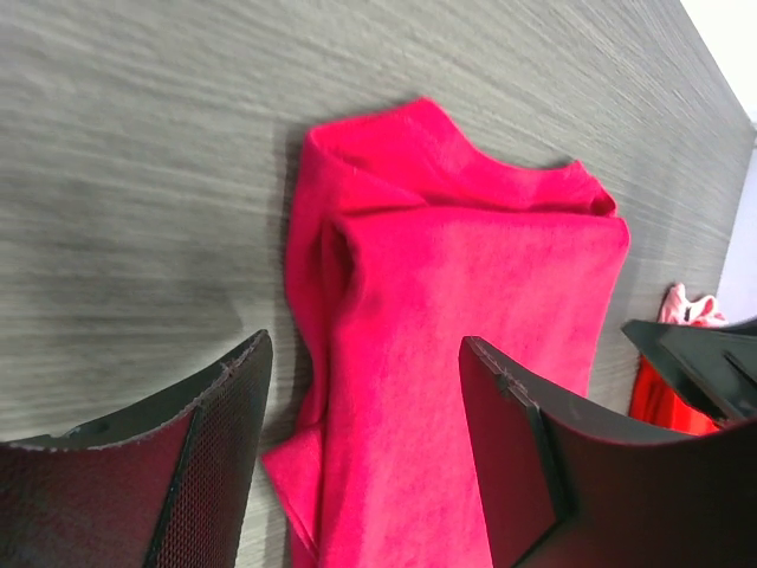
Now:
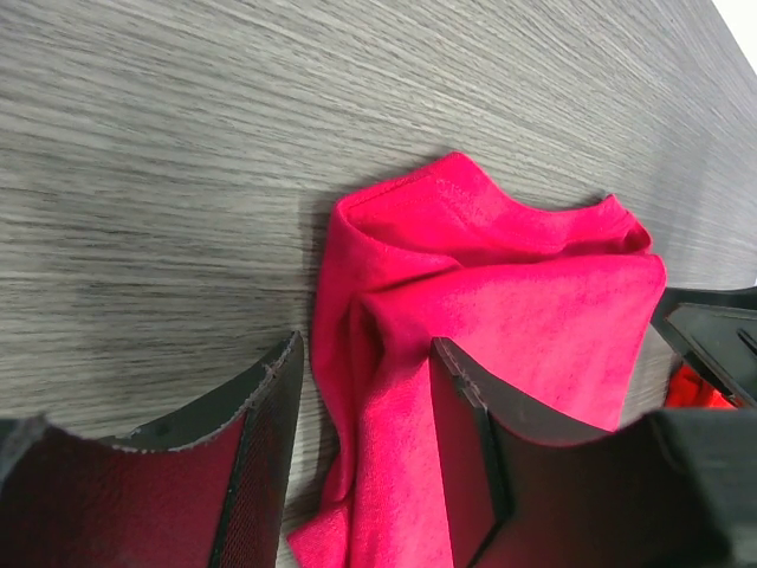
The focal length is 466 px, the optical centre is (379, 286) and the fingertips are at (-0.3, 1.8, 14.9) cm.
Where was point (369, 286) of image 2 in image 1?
[341, 208]
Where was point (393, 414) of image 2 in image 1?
[366, 340]
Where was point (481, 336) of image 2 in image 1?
[450, 273]
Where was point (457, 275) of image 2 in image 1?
[425, 211]
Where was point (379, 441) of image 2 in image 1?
[351, 366]
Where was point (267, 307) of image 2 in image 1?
[242, 227]
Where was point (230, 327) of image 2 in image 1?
[206, 242]
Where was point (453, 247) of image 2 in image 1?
[422, 189]
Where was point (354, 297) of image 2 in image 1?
[325, 219]
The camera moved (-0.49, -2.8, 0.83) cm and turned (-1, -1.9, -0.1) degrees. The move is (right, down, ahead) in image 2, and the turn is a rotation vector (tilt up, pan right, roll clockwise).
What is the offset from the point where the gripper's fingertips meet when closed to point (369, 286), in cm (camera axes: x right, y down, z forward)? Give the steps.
Same point in image 1: (341, 208)
Lens distortion: small
Corrected for the turn = (341, 208) rotated by (1, 1.9, 0.1) degrees = (357, 200)
Disparity in y = 200 − 286 = -86 px
Pixels from centre = 200 − 286 = -86 px
Depth = (focal length × move down − pixels from centre × move ahead) ÷ disparity = (466 × (-2.8) − (-86) × 0.83) ÷ (-86) = (-1304.8 − (-71.38)) ÷ (-86) = -1233.42 ÷ (-86) = 14.3 cm
Right of the camera = (x − centre x) × depth ÷ focal length = (369 − 379) × 14.3 ÷ 466 = -0.3 cm
Down from the camera = (y − centre y) × depth ÷ focal length = (286 − 286) × 14.3 ÷ 466 = 0.0 cm
Offset = (right, down, depth) − fingertips = (-0.3, 0.0, 14.3) − (-0.3, 1.8, 14.9) = (0.0, -1.8, -0.6) cm
If I closed now, would that point be between the fingertips? maybe
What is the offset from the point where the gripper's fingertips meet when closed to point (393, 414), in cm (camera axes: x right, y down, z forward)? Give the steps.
Same point in image 1: (366, 340)
Lens distortion: small
Corrected for the turn = (366, 340) rotated by (1, 1.9, 0.1) degrees = (381, 332)
Disparity in y = 332 − 414 = -82 px
Pixels from centre = 332 − 286 = 46 px
Depth = (focal length × move down − pixels from centre × move ahead) ÷ disparity = (466 × (-2.8) − 46 × 0.83) ÷ (-82) = (-1304.8 − 38.18) ÷ (-82) = -1342.98 ÷ (-82) = 16.4 cm
Right of the camera = (x − centre x) × depth ÷ focal length = (393 − 379) × 16.4 ÷ 466 = 0.5 cm
Down from the camera = (y − centre y) × depth ÷ focal length = (414 − 286) × 16.4 ÷ 466 = 4.5 cm
Offset = (right, down, depth) − fingertips = (0.5, 4.5, 16.4) − (-0.3, 1.8, 14.9) = (0.8, 2.7, 1.5) cm
If I closed now, would that point be between the fingertips? no
